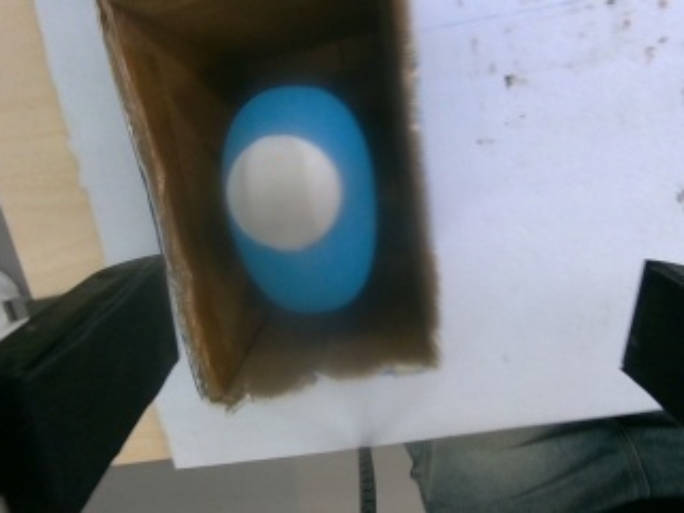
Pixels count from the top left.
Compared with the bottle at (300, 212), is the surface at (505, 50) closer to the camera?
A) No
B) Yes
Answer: A
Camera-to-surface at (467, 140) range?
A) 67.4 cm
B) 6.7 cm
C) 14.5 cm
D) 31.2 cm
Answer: D
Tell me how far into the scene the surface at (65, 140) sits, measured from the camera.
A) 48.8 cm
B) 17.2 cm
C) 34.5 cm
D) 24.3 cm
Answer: C
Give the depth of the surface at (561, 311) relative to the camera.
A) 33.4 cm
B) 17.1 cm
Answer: A
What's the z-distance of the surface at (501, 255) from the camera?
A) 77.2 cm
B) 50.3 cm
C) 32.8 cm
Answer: C
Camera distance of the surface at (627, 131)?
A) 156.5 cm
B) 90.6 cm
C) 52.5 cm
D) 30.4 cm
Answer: D
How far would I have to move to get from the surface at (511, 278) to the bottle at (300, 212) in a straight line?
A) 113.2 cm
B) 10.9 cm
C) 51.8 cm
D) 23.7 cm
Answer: D
